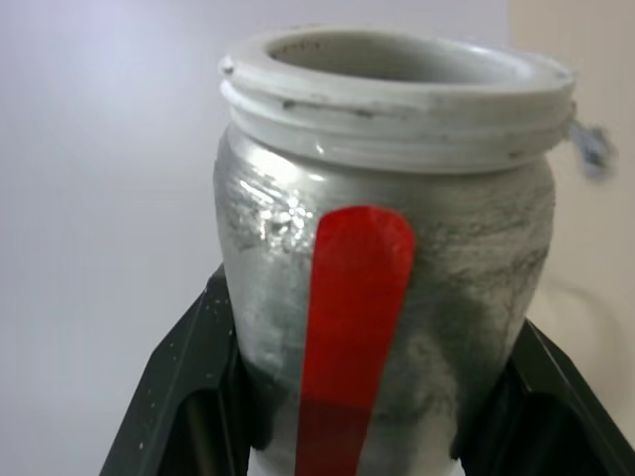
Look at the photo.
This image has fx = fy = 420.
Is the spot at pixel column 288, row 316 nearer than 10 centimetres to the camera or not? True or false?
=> true
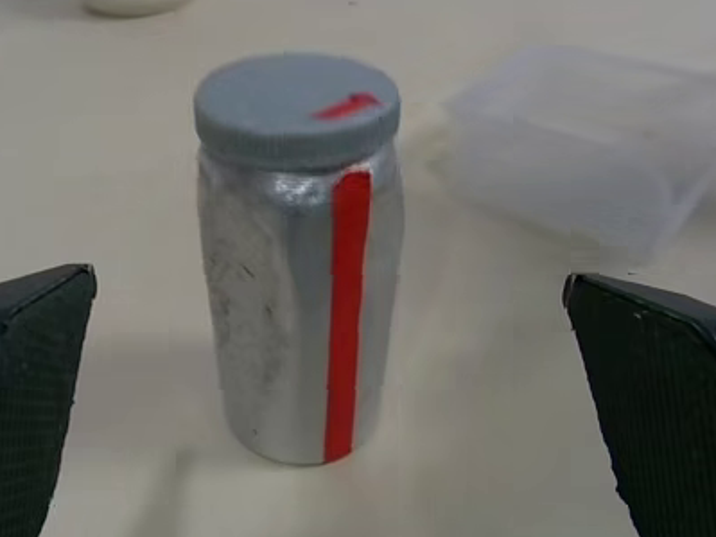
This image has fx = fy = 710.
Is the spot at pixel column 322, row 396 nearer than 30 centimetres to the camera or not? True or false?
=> true
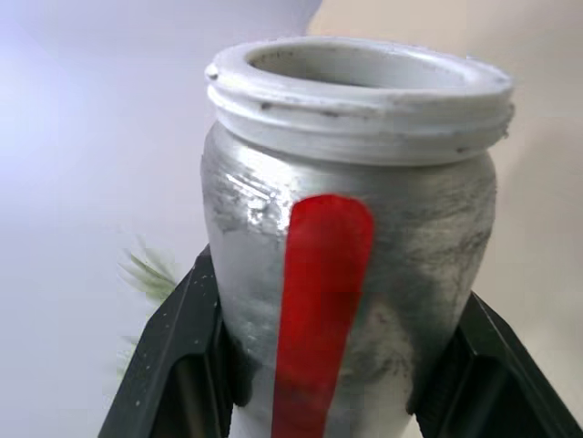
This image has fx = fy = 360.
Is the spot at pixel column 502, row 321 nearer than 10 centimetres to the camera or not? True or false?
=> true
